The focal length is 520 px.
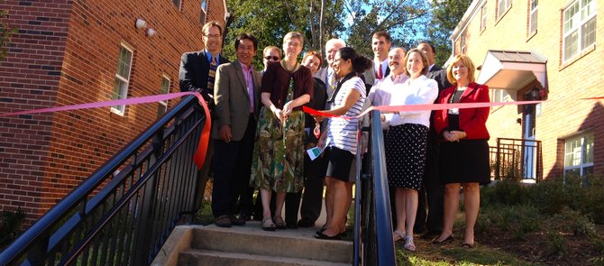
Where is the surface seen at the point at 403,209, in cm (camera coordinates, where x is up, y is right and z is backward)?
(-68, 90, -455)

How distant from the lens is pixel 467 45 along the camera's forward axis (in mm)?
22188

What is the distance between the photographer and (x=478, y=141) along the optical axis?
470 cm

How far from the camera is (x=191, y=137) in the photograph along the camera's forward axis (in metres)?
4.14

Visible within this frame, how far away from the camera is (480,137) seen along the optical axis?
468cm

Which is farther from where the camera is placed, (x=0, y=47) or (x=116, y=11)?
(x=116, y=11)

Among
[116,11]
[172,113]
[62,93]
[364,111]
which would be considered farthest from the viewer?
[116,11]

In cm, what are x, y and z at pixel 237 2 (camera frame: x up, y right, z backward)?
(646, -318, -2544)

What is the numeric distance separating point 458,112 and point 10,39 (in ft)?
22.6

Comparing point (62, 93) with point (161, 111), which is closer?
point (62, 93)

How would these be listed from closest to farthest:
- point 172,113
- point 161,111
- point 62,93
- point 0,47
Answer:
point 172,113
point 0,47
point 62,93
point 161,111

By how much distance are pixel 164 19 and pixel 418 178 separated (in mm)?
9463

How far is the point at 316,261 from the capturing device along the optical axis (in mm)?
4008

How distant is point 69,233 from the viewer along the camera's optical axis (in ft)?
7.44

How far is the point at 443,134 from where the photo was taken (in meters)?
4.78

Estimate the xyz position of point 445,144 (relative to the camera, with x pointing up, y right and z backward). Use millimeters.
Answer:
(-111, 1360, -4871)

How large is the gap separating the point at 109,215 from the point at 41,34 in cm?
667

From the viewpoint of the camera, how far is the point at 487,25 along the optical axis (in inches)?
750

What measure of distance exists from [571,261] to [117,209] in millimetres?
3998

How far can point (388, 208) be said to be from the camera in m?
1.96

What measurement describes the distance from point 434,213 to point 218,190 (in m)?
2.24

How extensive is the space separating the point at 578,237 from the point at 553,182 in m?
2.59

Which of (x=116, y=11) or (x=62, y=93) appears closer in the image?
(x=62, y=93)
